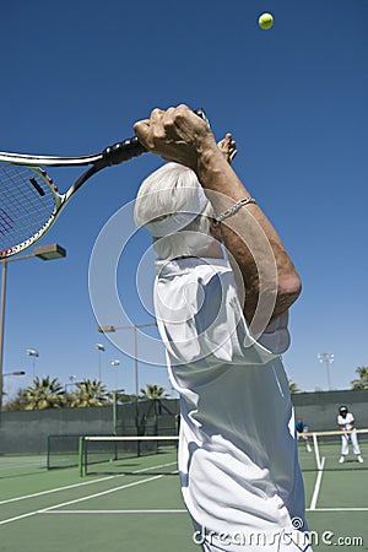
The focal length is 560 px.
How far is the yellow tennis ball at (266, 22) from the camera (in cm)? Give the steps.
Edge pixels: (265, 12), (265, 30)
Actual span ~ 13.6 cm
Span in pixels = 30 - 12 = 18 px
Depth = focal length * actual span / span in pixels = 560 * 13.6 / 18 = 423.1 cm
